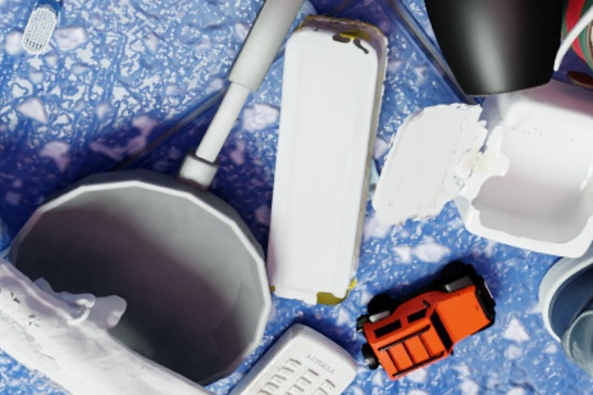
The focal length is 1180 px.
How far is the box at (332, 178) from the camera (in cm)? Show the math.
Edge pixels: (340, 19), (310, 303)
Physical span: about 18.8 cm
Apparent span = sqrt((340 - 310)^2 + (303 - 19)^2) = 286 px
Distance from the camera = focal length * physical span / apparent span = 1180 * 18.8 / 286 = 77.6 cm
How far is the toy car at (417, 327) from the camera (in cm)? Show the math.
Edge pixels: (360, 353), (491, 295)
Physical span: about 10.2 cm
Apparent span = sqrt((491 - 360)^2 + (353 - 295)^2) = 143 px
Distance from the camera = focal length * physical span / apparent span = 1180 * 10.2 / 143 = 84.2 cm
